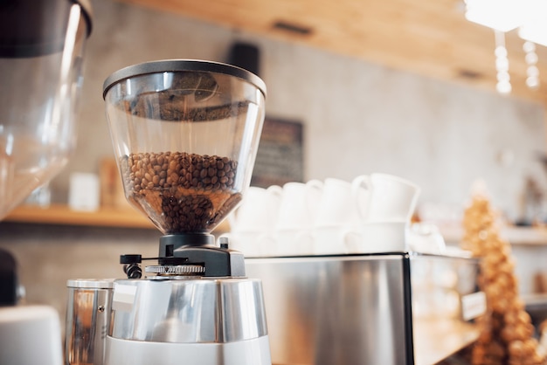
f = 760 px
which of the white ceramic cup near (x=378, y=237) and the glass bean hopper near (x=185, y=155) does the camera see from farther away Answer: the white ceramic cup
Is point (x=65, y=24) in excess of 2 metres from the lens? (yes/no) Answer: no
